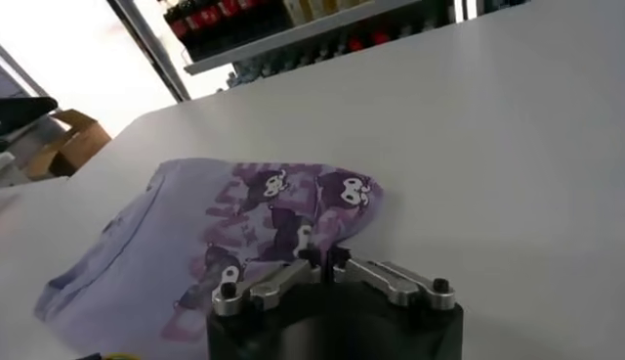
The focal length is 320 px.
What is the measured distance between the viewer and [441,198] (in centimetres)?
23.2

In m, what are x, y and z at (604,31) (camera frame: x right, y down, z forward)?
(0.264, -0.139, 0.294)

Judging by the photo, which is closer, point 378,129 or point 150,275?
point 150,275

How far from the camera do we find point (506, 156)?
0.24 metres

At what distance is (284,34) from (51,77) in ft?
7.33

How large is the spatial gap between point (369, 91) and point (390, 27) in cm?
80.7

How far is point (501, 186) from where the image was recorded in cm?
22.0

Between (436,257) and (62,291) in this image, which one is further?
(62,291)

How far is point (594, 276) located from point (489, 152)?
11.1 cm

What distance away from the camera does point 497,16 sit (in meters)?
0.39

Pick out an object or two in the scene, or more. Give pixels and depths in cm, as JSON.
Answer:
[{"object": "T-shirt", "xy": [195, 254], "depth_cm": 27.1}]

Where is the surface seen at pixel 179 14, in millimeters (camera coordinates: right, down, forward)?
(-460, -568, 1079)

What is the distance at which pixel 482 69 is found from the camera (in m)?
0.32

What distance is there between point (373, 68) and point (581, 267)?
32.0 cm

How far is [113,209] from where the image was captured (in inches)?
16.32

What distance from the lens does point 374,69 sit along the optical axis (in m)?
0.41

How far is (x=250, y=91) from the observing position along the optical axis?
0.52 m

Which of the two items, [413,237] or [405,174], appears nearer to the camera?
[413,237]
